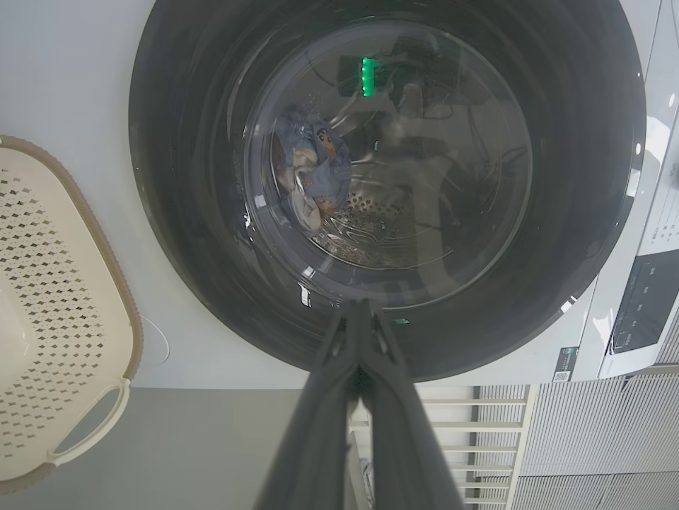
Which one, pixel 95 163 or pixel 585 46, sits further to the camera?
pixel 95 163

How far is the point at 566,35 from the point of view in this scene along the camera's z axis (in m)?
0.26

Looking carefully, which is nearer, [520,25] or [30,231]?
[520,25]

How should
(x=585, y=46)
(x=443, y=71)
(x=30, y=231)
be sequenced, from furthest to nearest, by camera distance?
1. (x=30, y=231)
2. (x=443, y=71)
3. (x=585, y=46)

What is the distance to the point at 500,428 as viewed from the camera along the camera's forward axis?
1660 mm

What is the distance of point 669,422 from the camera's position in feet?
5.23

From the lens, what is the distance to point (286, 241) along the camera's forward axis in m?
0.43

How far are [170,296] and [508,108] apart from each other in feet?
1.48

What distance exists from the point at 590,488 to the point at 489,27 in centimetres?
276.4

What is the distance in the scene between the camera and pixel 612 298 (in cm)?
39.0

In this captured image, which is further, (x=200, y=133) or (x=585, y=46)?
(x=200, y=133)

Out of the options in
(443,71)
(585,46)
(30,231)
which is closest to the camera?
(585,46)

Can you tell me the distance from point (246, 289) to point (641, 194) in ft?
1.44

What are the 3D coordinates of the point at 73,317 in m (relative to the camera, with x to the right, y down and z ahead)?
(-0.333, 0.079, 0.451)

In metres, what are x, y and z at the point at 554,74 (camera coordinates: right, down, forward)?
(0.179, -0.151, 0.278)

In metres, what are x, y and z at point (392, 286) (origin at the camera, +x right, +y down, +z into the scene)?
(0.067, 0.041, 0.436)

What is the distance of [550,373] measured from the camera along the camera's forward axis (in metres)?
0.44

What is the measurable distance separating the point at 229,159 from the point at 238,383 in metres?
0.34

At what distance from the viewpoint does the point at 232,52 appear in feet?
0.99

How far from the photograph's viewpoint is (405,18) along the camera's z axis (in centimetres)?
30.1

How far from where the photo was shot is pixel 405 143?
39.3 cm

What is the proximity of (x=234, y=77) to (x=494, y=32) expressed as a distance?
224 mm

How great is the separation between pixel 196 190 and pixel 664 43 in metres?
0.44
